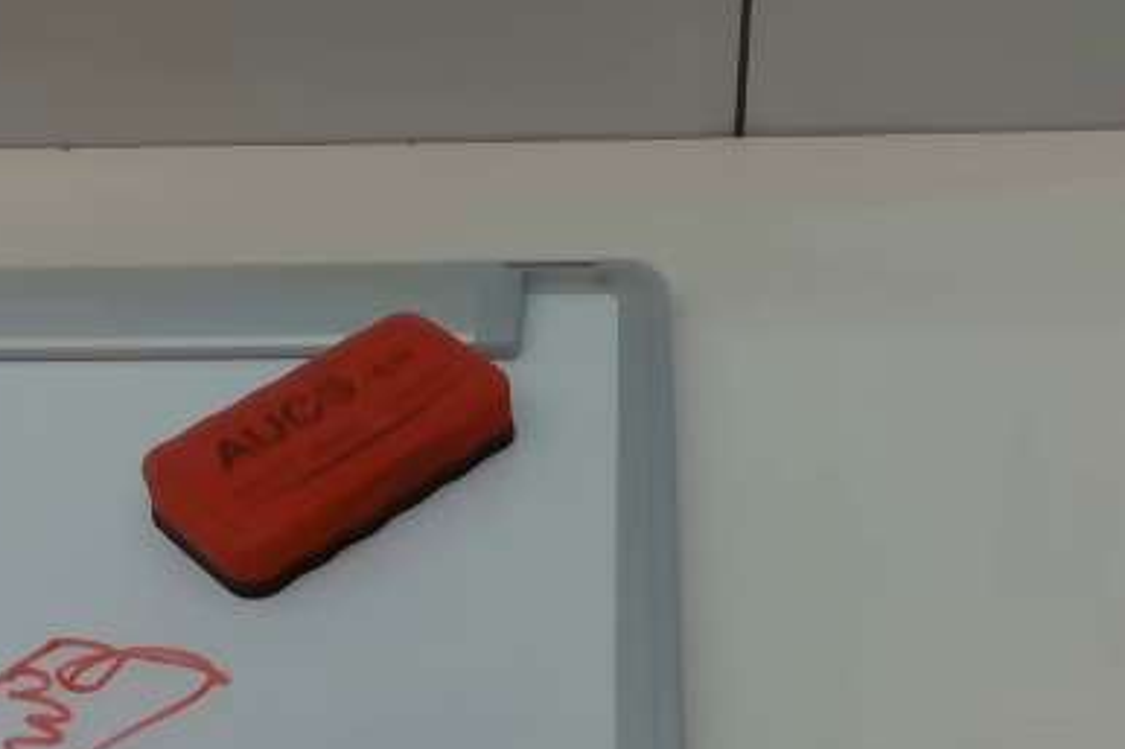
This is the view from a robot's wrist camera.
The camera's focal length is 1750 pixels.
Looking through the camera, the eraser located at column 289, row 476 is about 52.2 cm away.
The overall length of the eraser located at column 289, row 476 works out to 11.3 cm.
